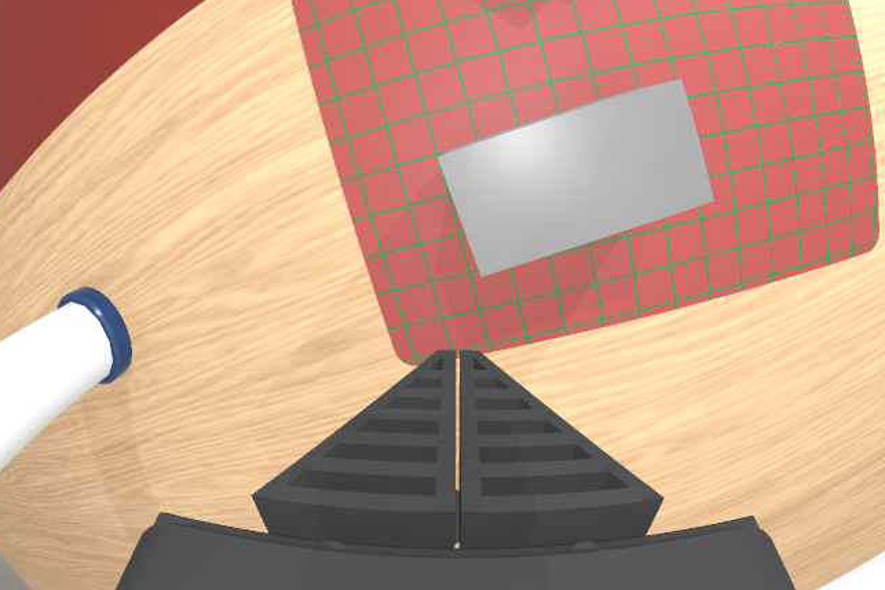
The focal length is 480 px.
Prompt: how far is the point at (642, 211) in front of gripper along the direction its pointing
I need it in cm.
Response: Roughly 9.9 centimeters.

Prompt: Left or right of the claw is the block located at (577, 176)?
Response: It's right for the block located at (577, 176).

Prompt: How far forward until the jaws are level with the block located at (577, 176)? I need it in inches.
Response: 4.1 inches more.

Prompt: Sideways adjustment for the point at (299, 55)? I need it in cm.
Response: Best guess: 10.1 centimeters left.

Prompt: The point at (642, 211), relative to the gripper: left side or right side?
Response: For the point at (642, 211), it's right.

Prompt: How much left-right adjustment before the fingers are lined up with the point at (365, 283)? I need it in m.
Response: Best guess: 0.061 meters left.

